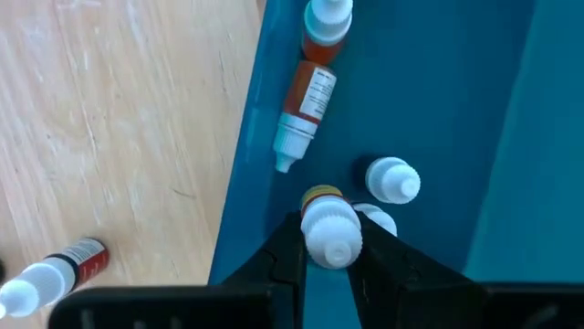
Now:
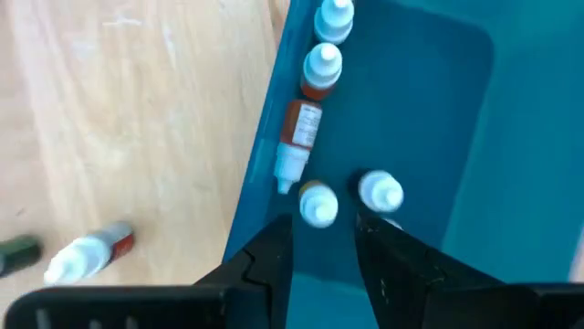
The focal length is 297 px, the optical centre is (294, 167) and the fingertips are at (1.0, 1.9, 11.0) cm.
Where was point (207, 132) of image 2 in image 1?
[185, 131]
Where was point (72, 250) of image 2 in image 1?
[25, 278]
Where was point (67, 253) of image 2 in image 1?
[18, 282]
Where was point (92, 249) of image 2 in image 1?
[52, 272]
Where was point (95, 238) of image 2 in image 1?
[57, 260]
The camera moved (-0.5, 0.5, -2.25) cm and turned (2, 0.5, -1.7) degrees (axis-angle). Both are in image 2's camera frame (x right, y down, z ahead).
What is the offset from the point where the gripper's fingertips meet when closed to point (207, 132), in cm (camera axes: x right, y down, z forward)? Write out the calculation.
Same point in image 1: (185, 131)
Lens distortion: small
Corrected for the turn = (185, 131) rotated by (-2, -0.5, 1.7) degrees = (183, 138)
Disparity in x = 183 - 207 = -24 px
Pixels from centre = 183 - 294 = -111 px
Depth = (focal length * move right - pixels from centre * move ahead) / disparity = (297 * (-0.5) - (-111) * (-2.25)) / (-24) = (-148.5 - 249.75) / (-24) = -398.25 / (-24) = 16.6 cm
Right of the camera = (x - centre x) * depth / focal length = (207 - 294) * 16.6 / 297 = -4.9 cm
Down from the camera = (y - centre y) * depth / focal length = (132 - 167) * 16.6 / 297 = -2.0 cm
From the fingertips = (right, down, depth) - fingertips = (-4.9, -2.0, 16.6) - (1.0, 1.9, 11.0) = (-5.9, -3.9, 5.6) cm
Between the fingers? no
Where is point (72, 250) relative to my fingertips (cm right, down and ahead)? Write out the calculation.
Same point in image 1: (25, 278)
Lens distortion: small
Corrected for the turn = (25, 278) rotated by (-2, -0.5, 1.7) degrees = (13, 283)
Disparity in x = 13 - 72 = -59 px
Pixels from centre = 13 - 294 = -281 px
Depth = (focal length * move right - pixels from centre * move ahead) / disparity = (297 * (-0.5) - (-281) * (-2.25)) / (-59) = (-148.5 - 632.25) / (-59) = -780.75 / (-59) = 13.2 cm
Right of the camera: about -10.0 cm
Down from the camera: about 3.8 cm
From the fingertips = (right, down, depth) - fingertips = (-10.0, 3.8, 13.2) - (1.0, 1.9, 11.0) = (-11.0, 1.9, 2.2) cm
Between the fingers? no
